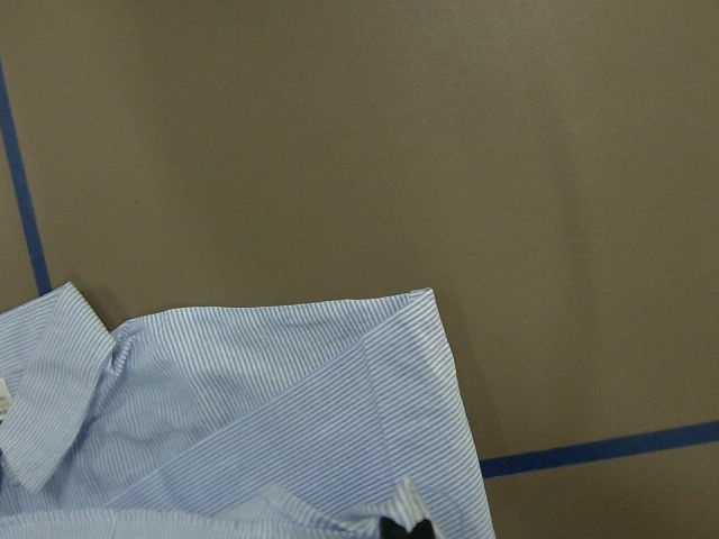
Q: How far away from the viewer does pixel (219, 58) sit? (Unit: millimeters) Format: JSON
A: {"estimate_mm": 290}
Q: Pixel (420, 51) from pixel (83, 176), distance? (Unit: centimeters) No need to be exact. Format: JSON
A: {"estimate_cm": 21}
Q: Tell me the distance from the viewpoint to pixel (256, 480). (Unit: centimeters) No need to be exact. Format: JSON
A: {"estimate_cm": 29}
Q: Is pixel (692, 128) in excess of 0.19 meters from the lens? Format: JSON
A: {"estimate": true}
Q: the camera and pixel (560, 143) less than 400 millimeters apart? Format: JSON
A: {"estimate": true}
